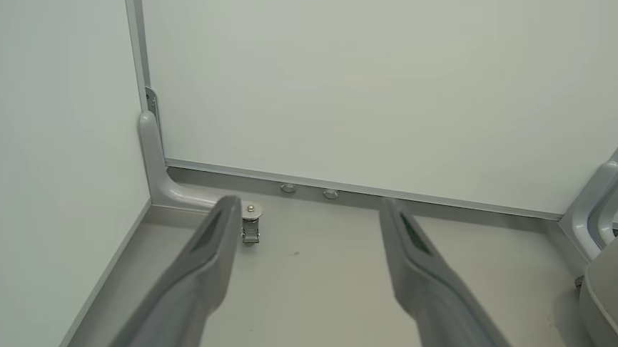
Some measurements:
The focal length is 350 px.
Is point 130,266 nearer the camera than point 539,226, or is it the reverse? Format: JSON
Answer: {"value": "point 130,266"}
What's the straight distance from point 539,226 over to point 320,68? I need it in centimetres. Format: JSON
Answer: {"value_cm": 65.1}
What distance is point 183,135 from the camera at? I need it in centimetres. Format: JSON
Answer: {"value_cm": 64.7}
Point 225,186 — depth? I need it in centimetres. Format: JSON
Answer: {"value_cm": 73.8}
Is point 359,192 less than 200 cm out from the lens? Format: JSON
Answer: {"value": true}
